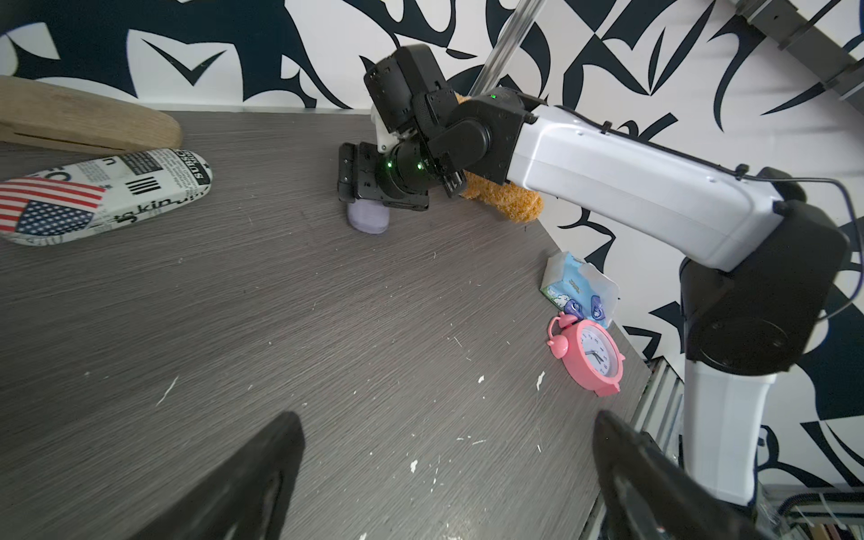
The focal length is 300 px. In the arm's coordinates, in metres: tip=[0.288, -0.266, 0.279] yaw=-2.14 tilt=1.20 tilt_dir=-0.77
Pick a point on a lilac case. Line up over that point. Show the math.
Lilac case: at (368, 218)
Going straight down, the gripper lands at: (307, 490)
Gap right in the image ≈ 0.001 m
Gap up in the image ≈ 0.301 m
Image right, in the arm's axes = (cos(yaw), sin(yaw)) = (cos(-2.14), sin(-2.14)) = (-0.539, -0.842)
Image up, in the arm's axes = (-sin(yaw), cos(yaw)) = (0.842, -0.539)
Move = gap right · image right + gap up · image up = 0.001 · (-0.539, -0.842) + 0.301 · (0.842, -0.539) = (0.253, -0.163) m
Goal = tip + move = (0.288, -0.266) + (0.253, -0.163) = (0.541, -0.429) m
Length of the move = √(0.253² + (-0.163)²) = 0.301 m
Lined up to begin with (within 0.02 m)? 0.301 ≥ 0.02, so no
